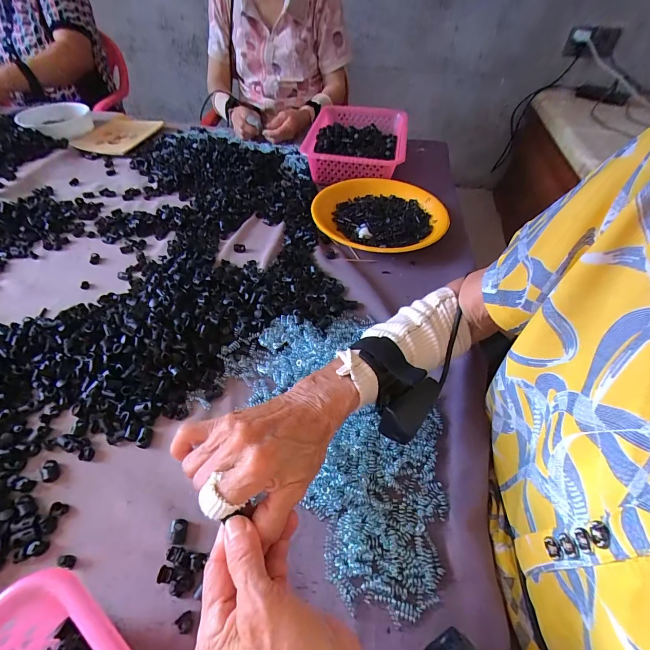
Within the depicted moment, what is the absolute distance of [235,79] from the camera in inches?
40.35

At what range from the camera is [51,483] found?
13.23 inches

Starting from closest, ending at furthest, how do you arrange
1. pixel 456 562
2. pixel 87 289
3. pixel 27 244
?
pixel 456 562, pixel 87 289, pixel 27 244

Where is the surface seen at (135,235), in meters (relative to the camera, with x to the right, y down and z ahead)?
(-0.345, -0.162, 0.608)

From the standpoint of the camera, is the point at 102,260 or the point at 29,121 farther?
the point at 29,121

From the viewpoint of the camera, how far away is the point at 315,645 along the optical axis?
0.17 m

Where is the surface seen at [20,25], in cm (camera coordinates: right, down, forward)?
(-91.7, -90.1, 100.6)

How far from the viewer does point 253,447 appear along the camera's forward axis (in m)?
0.22

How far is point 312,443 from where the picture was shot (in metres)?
0.24

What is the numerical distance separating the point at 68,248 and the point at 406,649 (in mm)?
724

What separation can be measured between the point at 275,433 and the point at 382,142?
2.509 feet

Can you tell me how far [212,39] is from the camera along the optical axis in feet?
3.17

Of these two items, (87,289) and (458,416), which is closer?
(458,416)

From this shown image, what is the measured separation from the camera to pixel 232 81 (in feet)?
3.39

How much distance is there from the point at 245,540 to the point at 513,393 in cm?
24.3

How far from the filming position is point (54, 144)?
809 mm

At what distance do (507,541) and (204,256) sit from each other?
541 millimetres

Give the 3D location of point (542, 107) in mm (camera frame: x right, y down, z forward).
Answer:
(854, -854, 1314)

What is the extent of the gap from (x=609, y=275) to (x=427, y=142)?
32.75 inches

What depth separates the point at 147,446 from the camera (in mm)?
362

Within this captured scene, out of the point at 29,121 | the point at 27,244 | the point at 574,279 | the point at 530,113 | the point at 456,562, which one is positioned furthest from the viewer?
the point at 530,113

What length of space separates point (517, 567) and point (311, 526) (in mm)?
180

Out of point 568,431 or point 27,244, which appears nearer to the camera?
point 568,431
